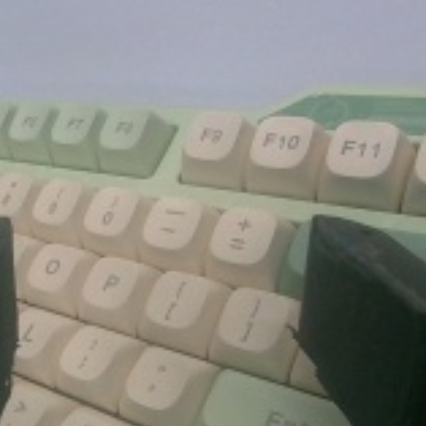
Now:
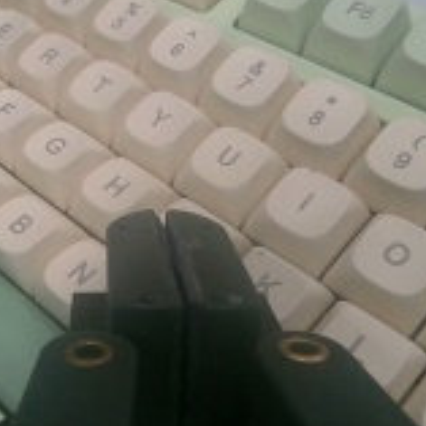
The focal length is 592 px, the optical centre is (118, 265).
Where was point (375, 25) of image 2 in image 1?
[37, 128]
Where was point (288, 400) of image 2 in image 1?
on the gripper
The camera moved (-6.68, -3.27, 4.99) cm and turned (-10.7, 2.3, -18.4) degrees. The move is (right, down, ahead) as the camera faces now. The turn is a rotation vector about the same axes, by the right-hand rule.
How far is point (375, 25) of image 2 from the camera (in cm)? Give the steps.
In image 1: (37, 128)
Lens distortion: small
Corrected for the turn = (37, 128) rotated by (10.7, -2.3, 18.4) degrees = (76, -19)
Parallax in x = 76 − 375 = -299 px
Pixels from centre = 76 − 118 = -42 px
Depth = (focal length × move right − pixels from centre × move ahead) ÷ parallax = (592 × (-6.68) − (-42) × 4.99) ÷ (-299) = (-3954.56 − (-209.58)) ÷ (-299) = -3744.98 ÷ (-299) = 12.5 cm
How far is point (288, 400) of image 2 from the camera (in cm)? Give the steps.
In image 1: it moves with the camera, so can't triangulate
Depth by eye ≈ 6.1 cm
